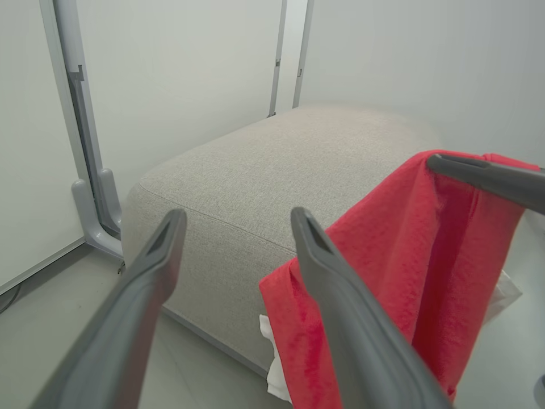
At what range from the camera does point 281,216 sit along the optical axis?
0.398 metres

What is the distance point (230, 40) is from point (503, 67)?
101.5 cm

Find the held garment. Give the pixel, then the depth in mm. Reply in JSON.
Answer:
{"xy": [411, 250], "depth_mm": 186}

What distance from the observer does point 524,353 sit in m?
0.651

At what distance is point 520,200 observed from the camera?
149 millimetres

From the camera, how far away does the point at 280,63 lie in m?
1.442

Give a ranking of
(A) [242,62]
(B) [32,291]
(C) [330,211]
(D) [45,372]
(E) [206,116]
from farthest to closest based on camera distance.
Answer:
(A) [242,62]
(E) [206,116]
(B) [32,291]
(D) [45,372]
(C) [330,211]

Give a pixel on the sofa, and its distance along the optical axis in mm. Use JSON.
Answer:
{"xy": [281, 153], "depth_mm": 569}

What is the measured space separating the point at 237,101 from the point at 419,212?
1.155 m

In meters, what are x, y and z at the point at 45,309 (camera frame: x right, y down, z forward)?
(-0.533, 0.250, 0.599)

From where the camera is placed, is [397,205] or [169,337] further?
[169,337]

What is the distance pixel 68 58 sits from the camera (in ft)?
1.777

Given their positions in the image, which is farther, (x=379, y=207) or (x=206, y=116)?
(x=206, y=116)

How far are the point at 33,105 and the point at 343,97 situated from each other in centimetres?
123.7

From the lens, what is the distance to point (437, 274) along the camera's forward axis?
7.81 inches

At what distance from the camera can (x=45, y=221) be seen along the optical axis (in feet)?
1.968

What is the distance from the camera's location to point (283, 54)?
140.7 cm

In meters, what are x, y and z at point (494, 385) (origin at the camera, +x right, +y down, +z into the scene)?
(0.443, 0.362, 0.575)

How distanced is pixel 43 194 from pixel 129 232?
28.4 centimetres
